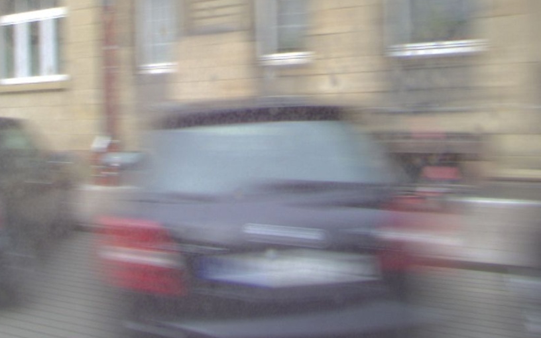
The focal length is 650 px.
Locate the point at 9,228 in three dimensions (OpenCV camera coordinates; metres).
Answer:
(-1.89, 0.42, 4.59)

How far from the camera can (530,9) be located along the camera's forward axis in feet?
25.1

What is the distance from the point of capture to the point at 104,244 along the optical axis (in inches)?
272

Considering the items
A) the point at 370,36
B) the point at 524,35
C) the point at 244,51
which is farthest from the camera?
the point at 244,51

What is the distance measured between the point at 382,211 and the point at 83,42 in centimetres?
898

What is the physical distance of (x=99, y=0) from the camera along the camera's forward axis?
10648 mm

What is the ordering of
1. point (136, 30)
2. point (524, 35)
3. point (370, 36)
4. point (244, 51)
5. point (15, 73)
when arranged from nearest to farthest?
point (524, 35) < point (370, 36) < point (244, 51) < point (136, 30) < point (15, 73)

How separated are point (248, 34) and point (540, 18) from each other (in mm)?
3807

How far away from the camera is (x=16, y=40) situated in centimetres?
1255

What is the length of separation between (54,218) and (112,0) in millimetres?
4301

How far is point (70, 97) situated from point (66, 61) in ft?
2.04

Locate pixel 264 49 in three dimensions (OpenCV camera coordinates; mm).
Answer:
(-90, -1689, 9501)

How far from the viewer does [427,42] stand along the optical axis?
8959 mm

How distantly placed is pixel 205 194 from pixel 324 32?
625 cm

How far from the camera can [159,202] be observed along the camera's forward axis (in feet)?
9.14

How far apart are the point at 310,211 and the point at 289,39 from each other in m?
7.28

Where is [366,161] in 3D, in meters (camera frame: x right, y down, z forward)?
(0.46, -0.04, 3.21)

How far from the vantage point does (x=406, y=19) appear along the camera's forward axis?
9055mm

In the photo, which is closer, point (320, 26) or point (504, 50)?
point (504, 50)

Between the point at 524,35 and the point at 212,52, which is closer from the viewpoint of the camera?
the point at 524,35

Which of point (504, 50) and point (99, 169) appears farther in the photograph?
point (99, 169)

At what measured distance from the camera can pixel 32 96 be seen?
1153 centimetres

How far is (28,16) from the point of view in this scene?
1178cm
